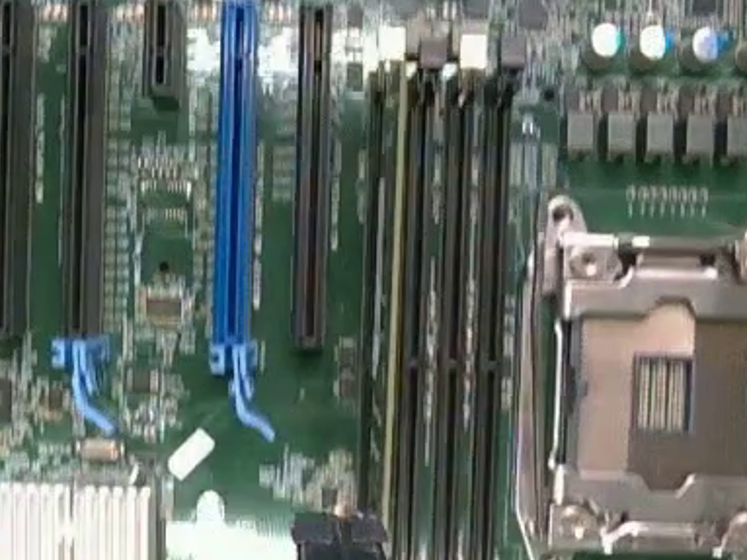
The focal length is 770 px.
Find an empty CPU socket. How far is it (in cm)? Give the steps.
Location: (666, 389)
Edges: (656, 551), (667, 237)
Span in pixels = √((667 − 656)² + (551 − 237)²) = 314 px
Actual span ≈ 8.4 cm
Depth = focal length × actual span ÷ span in pixels = 770 × 8.4 ÷ 314 = 20.6 cm
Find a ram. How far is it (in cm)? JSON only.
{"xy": [398, 332], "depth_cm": 20.7}
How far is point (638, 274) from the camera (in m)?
0.202
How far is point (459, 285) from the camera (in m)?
0.206
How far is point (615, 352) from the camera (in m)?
0.204
